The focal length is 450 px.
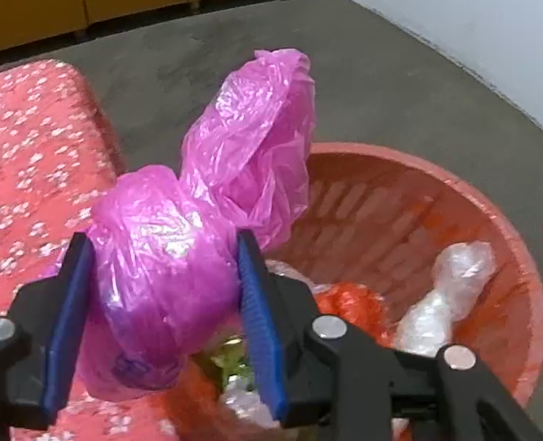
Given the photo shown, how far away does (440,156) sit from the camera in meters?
1.142

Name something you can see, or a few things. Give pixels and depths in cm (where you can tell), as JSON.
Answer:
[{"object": "round red plastic basket", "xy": [524, 280], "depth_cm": 28.7}, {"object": "bunched pink-purple plastic bag", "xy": [189, 236], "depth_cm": 11.0}, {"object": "crumpled clear plastic wrapper", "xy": [444, 295]}]

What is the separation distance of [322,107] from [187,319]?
122.8cm

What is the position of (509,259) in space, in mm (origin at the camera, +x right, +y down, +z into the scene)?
(183, 37, 306)

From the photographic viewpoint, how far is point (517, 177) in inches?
42.71

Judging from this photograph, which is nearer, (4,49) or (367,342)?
(367,342)

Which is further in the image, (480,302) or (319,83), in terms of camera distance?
(319,83)

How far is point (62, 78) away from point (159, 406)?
378 mm

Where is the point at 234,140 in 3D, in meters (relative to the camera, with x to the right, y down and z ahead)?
(-0.012, -0.025, 0.139)

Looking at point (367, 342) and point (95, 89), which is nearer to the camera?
point (367, 342)

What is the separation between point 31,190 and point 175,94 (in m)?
1.047

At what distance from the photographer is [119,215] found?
116 millimetres

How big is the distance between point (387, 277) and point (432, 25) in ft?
4.559

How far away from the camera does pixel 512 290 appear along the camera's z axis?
0.971ft

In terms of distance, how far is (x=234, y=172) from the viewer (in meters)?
0.132

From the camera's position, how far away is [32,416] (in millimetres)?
64

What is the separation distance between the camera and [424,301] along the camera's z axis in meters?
0.339

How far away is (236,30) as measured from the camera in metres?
1.595
